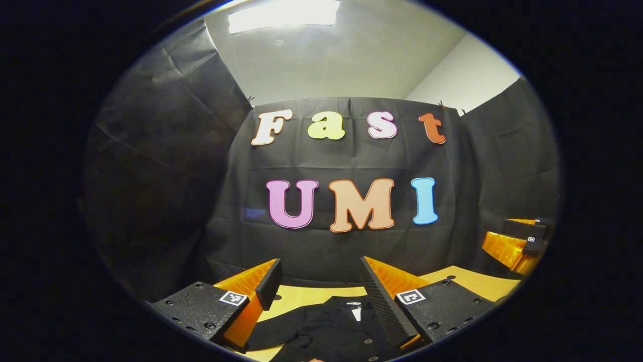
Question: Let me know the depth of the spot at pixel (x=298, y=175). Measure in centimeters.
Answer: 85.8 cm

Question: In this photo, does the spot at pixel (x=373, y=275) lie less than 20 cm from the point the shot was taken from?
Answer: yes

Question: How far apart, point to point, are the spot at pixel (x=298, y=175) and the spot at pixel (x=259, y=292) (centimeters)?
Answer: 79.5 cm

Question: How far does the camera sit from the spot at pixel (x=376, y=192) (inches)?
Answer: 30.1 in

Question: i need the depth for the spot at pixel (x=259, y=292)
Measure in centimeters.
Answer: 7.9 cm

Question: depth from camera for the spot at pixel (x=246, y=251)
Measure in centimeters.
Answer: 77.4 cm

